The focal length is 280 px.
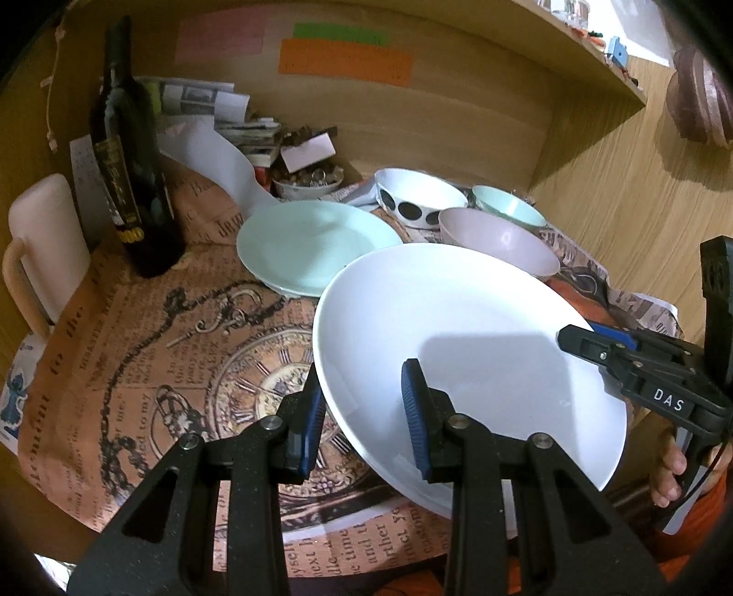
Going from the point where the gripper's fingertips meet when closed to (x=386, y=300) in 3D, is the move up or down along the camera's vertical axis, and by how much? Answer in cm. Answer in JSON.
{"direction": "up", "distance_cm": 3.3}

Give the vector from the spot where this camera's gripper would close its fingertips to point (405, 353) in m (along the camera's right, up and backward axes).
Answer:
(0.022, 0.004, -0.020)

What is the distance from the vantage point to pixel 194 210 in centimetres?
26.4

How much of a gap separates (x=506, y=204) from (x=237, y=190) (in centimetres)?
46.0

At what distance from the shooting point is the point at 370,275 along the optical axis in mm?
169

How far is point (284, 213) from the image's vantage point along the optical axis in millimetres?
340

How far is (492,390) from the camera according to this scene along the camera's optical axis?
14.3 cm

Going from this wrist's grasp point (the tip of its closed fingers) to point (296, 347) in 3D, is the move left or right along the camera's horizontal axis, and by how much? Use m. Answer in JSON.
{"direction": "left", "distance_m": 0.052}

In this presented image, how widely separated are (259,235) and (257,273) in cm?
7.7

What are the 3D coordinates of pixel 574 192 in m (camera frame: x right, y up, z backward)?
(0.390, 0.194, -0.393)

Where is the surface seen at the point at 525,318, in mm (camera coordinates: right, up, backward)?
(118, -16, -183)

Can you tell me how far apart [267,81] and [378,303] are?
0.40m

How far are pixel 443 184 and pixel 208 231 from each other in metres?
0.36

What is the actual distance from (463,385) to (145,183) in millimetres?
315

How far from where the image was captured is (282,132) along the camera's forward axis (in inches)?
12.90

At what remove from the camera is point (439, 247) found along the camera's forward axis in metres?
0.20

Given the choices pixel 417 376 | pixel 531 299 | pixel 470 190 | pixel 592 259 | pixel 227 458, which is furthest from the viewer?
pixel 470 190

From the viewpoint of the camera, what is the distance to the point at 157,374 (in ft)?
0.53

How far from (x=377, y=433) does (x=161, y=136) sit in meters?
0.32

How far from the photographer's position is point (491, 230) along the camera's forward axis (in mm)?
352

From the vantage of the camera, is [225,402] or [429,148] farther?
[429,148]

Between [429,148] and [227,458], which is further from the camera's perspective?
[429,148]

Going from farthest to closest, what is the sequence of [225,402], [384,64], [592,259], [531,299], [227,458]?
[592,259], [384,64], [531,299], [225,402], [227,458]

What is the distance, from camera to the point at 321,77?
1.079 ft

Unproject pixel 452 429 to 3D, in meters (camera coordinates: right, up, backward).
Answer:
(0.026, -0.039, -0.074)

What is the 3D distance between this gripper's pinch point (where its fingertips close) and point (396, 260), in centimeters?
8.2

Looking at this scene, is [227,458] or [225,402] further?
[225,402]
